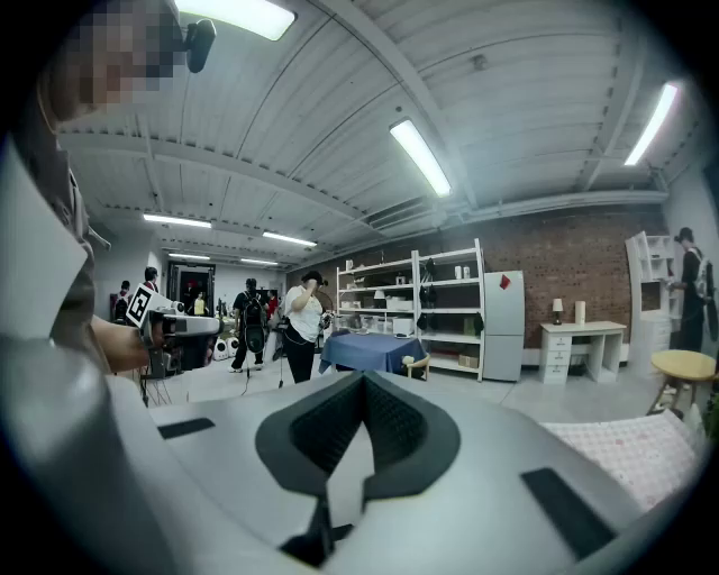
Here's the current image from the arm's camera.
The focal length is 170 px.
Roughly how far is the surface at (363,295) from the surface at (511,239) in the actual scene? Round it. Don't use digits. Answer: three hundred twenty-three centimetres
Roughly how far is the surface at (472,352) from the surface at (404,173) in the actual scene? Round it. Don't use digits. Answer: two hundred eighty-nine centimetres
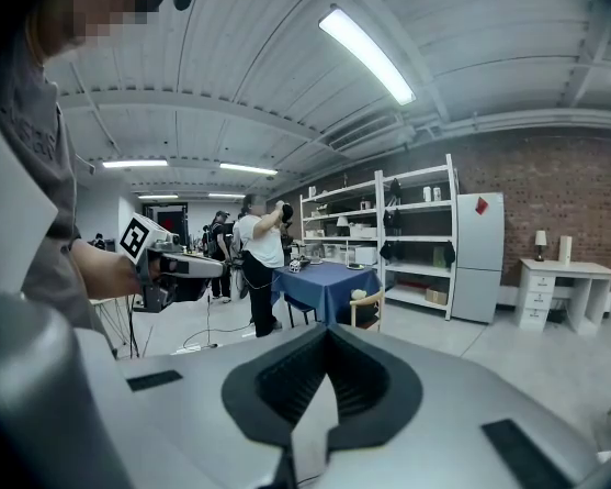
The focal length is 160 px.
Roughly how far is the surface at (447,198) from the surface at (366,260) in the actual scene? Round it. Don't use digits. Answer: one hundred fifty-two centimetres
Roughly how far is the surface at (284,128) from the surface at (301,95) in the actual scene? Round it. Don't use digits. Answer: fifty-nine centimetres
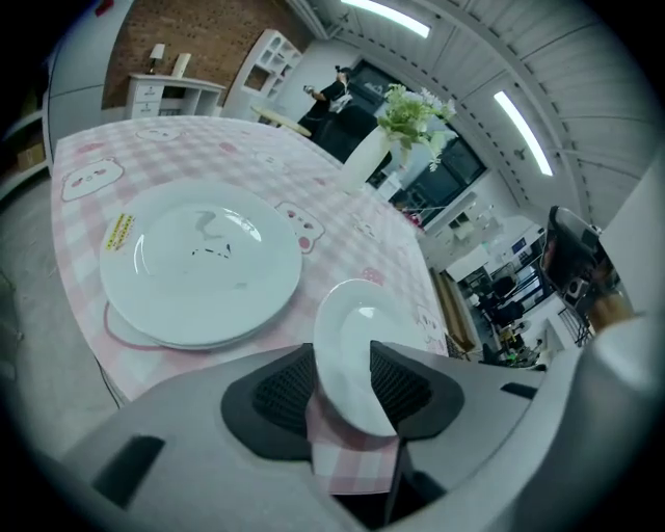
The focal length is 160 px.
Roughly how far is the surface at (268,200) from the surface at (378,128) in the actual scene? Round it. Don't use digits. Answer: thirty-two centimetres
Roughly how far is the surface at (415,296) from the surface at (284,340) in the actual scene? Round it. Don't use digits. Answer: twenty-four centimetres
